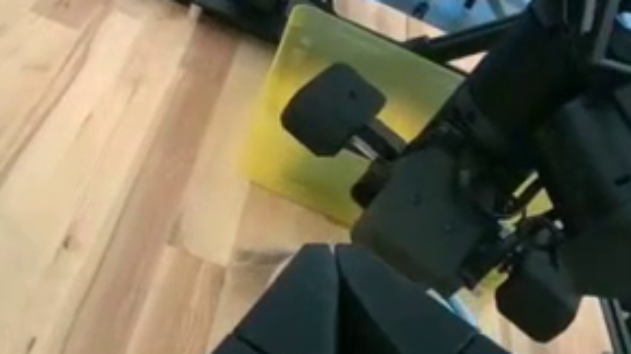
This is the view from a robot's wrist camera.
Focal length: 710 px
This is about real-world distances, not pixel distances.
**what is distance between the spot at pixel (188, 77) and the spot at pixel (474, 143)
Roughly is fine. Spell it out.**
Thirteen inches.

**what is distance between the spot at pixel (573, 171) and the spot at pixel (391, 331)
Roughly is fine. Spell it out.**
Nine inches.

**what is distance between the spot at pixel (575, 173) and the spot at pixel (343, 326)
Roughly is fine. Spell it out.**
Nine inches.

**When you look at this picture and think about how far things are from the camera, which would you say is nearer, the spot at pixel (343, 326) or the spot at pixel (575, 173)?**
The spot at pixel (343, 326).

